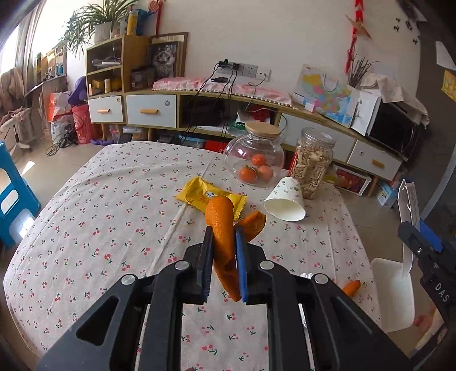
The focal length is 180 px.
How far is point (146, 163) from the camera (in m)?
0.427
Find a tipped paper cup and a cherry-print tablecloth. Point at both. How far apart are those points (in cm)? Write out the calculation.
Tipped paper cup: at (285, 200), depth ~ 30.9 cm
Cherry-print tablecloth: at (114, 213), depth ~ 28.9 cm
Offset in the image plane ~ 32.6 cm
Depth offset = 30.9 - 28.9 = 2.0 cm
Straight-line distance = sqrt(offset in the image plane**2 + depth offset**2) = sqrt(32.6**2 + 2.0**2) = 32.7 cm
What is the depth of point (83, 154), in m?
1.027
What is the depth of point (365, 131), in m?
0.709
